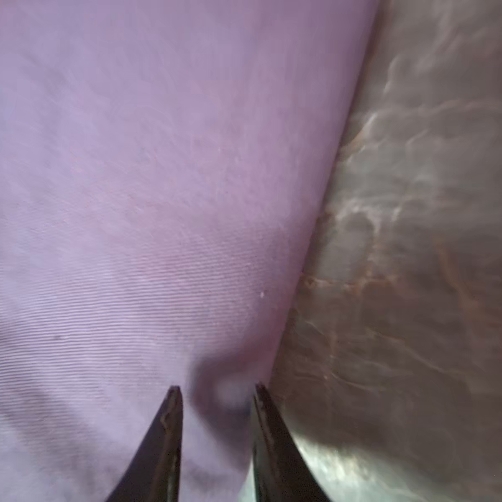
Pointing the fingers straight at the cloth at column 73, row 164 calls for a shift of 2.2 inches left and 2.6 inches up.
The axial distance from the jaws to the cloth is 1.9 inches.
